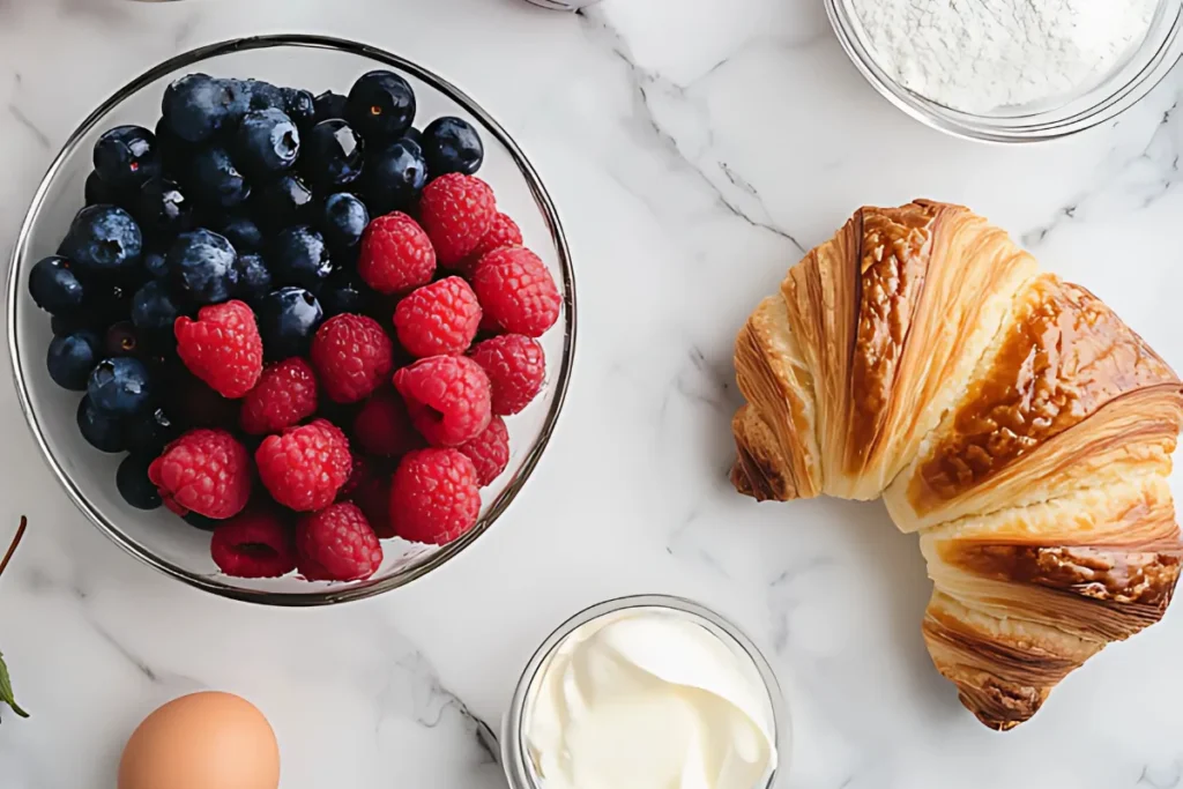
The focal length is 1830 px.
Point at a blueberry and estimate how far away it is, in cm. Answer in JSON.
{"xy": [103, 242], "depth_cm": 41.3}
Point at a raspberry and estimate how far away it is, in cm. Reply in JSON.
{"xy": [203, 475], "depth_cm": 40.5}
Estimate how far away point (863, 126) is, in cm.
52.3
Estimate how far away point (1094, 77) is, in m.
0.522
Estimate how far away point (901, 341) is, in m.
0.472
